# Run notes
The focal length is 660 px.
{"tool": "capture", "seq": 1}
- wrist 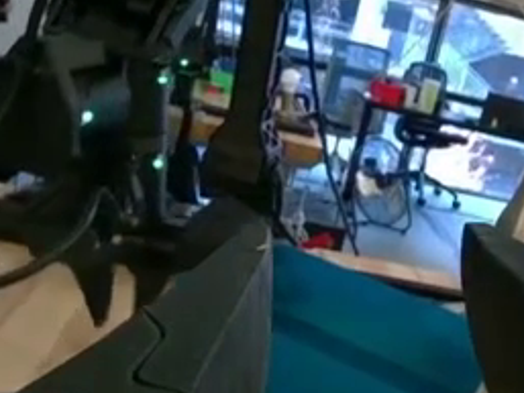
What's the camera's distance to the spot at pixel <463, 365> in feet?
2.0

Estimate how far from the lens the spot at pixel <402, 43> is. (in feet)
14.2

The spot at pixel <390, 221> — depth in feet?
13.2

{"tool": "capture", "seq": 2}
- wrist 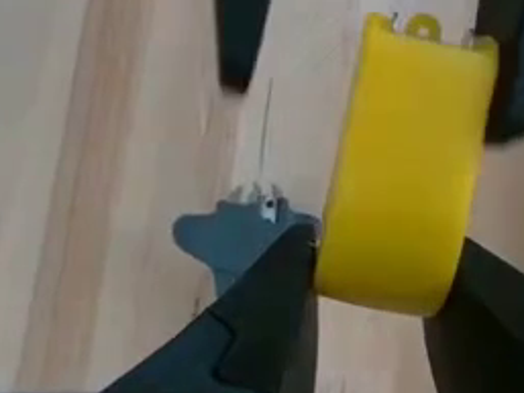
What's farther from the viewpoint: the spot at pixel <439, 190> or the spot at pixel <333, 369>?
spot at pixel <333, 369>

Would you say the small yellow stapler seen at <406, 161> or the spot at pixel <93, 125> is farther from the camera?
spot at pixel <93, 125>

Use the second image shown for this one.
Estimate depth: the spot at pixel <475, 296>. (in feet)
0.3

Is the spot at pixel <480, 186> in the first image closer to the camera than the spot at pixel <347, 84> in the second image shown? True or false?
false

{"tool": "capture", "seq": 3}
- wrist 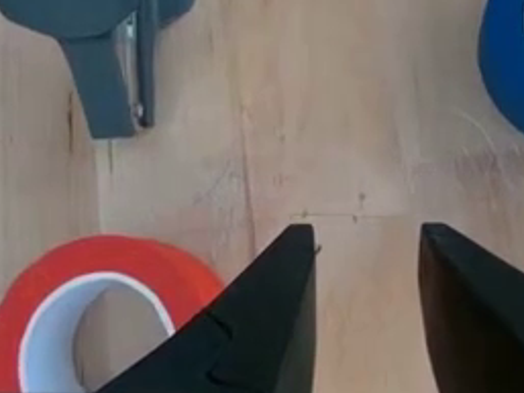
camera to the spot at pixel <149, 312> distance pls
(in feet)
0.6

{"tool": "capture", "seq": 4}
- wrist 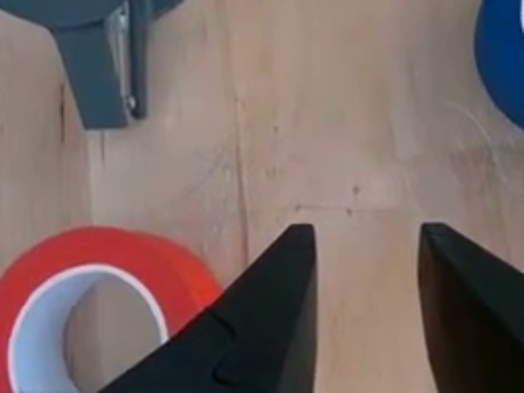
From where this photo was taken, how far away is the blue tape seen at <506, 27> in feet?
0.5

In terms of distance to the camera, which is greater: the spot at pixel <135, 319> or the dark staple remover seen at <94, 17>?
spot at pixel <135, 319>

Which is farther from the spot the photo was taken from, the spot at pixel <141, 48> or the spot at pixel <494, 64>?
spot at pixel <141, 48>

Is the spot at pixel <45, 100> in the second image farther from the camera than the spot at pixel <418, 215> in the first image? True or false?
false

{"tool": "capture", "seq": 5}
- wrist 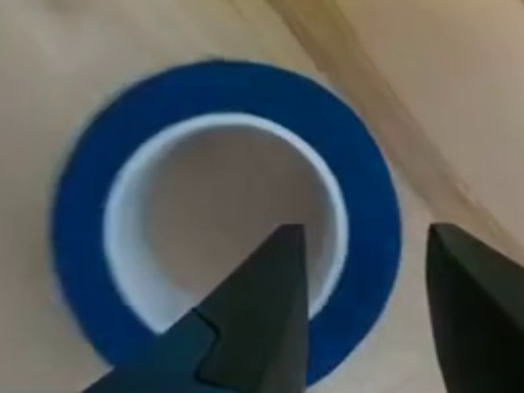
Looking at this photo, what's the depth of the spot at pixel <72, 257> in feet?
0.4

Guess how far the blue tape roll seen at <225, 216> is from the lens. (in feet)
0.5

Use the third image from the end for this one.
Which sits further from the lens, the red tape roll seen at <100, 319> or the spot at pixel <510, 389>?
red tape roll seen at <100, 319>

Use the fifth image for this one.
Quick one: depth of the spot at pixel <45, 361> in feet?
0.5

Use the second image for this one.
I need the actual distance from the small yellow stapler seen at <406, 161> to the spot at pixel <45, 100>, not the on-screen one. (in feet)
0.8

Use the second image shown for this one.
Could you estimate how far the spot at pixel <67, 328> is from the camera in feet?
0.8

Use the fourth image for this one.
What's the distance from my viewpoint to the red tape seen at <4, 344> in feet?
0.6

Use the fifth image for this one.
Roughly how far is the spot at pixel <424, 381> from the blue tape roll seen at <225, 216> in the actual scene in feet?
0.2

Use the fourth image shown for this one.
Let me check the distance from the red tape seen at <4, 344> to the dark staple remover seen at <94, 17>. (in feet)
0.3

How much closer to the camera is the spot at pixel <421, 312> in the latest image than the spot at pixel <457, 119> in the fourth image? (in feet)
0.1

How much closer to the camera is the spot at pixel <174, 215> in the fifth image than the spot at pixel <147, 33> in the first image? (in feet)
0.9

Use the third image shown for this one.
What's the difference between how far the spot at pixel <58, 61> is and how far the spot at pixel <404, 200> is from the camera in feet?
0.1

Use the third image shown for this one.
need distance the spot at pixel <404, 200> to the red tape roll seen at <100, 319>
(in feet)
0.3

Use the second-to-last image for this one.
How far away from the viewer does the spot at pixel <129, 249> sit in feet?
0.6

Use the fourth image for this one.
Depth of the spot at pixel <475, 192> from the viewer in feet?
0.6

